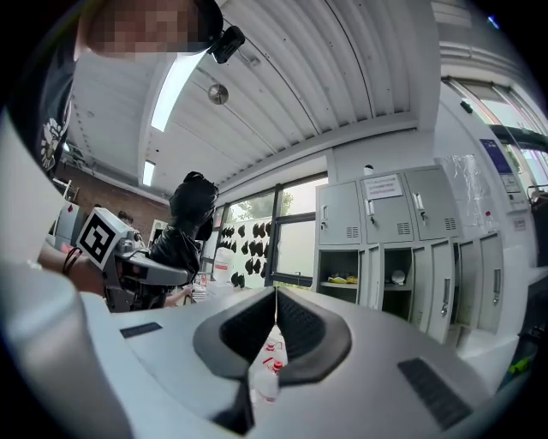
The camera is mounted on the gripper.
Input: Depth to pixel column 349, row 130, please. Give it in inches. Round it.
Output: ~50 in.
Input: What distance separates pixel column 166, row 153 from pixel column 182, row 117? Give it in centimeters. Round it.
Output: ~106 cm.
